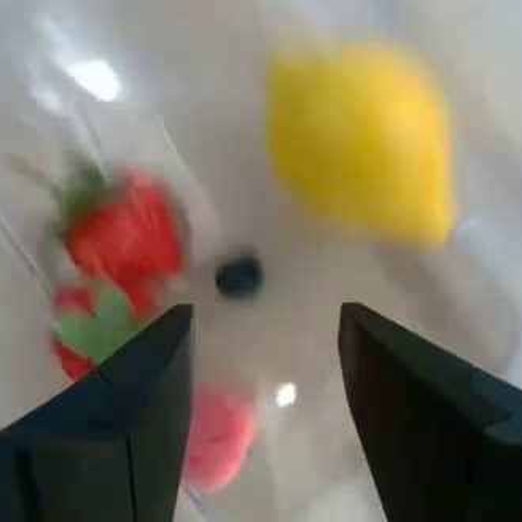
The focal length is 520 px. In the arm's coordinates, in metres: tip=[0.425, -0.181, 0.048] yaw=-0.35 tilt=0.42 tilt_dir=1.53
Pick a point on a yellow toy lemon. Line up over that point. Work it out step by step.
Yellow toy lemon: pixel (358, 115)
Where the gripper would land: (279, 304)
Offset right in the picture ≈ 0.019 m
Offset up in the picture ≈ 0.048 m
Picture right, in the arm's axes = (cos(yaw), sin(yaw)) = (cos(-0.35), sin(-0.35)) = (0.939, -0.343)
Picture up, in the arm's axes = (-sin(yaw), cos(yaw)) = (0.343, 0.939)
Move = offset right * picture right + offset up * picture up = 0.019 * (0.939, -0.343) + 0.048 * (0.343, 0.939) = (0.034, 0.039) m
Goal = tip + move = (0.425, -0.181) + (0.034, 0.039) = (0.459, -0.142) m
Length of the move = sqrt(0.034^2 + 0.039^2) = 0.052 m
Lined up before the move (within 0.02 m)? 0.052 >= 0.02, so no
